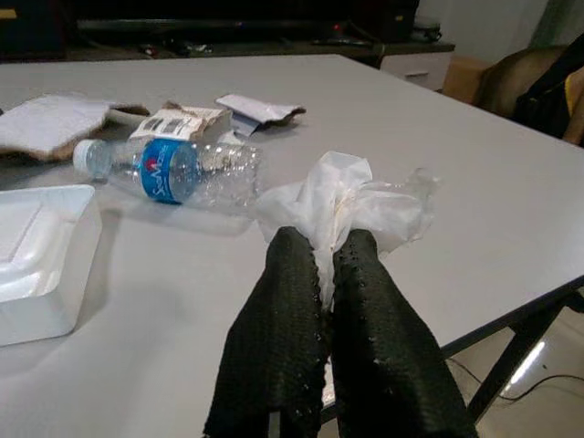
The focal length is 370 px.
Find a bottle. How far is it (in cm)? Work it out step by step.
Position in the image: (212, 177)
Opposite edges: (74, 165), (259, 181)
Apparent size = sqrt((259 - 74)**2 + (181 - 165)**2) = 186 px
True size ~ 15.4 cm
Distance from the camera = focal length * true size / apparent size = 370 * 15.4 / 186 = 30.6 cm
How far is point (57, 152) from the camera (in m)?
0.335
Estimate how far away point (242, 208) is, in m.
0.292
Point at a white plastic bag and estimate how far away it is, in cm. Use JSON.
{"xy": [339, 200], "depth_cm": 9.5}
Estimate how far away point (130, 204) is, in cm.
29.8
